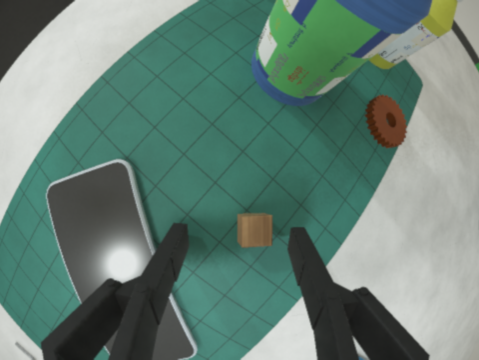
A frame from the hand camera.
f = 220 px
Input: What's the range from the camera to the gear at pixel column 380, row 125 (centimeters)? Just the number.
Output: 16.3
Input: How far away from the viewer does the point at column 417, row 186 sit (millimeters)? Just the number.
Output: 181
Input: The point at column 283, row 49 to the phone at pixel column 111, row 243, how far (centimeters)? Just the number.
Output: 15.6
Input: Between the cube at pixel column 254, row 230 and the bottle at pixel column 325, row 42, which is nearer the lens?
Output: bottle
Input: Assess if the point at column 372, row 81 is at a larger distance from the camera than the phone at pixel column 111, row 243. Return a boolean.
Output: True
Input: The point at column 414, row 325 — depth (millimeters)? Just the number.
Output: 176
